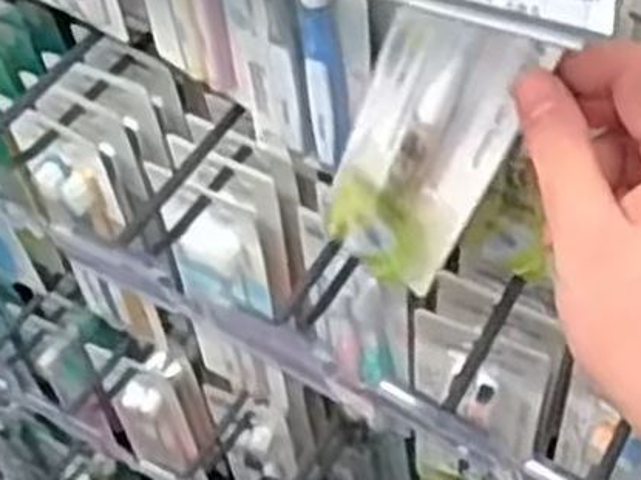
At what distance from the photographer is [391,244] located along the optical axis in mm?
503

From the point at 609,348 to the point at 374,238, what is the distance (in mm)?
154

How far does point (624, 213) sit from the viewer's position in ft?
1.23

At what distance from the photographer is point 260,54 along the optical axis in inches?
20.59

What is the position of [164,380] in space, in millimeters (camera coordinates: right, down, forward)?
(-112, 103, 917)

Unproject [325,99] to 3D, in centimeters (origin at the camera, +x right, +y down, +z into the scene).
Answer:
(0.2, -5.8, 51.0)

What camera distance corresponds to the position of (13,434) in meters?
1.18

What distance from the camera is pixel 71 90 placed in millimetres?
679

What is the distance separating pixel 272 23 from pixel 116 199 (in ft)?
0.79

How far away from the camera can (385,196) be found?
1.602 feet

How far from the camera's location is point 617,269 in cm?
37.1

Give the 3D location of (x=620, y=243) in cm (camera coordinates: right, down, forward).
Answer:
(9.3, 0.1, 37.0)

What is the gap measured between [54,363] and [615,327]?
0.64 metres

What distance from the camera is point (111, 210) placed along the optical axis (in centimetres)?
71.0

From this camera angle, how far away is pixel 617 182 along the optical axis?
40.7 cm

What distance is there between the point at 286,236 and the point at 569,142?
315 mm
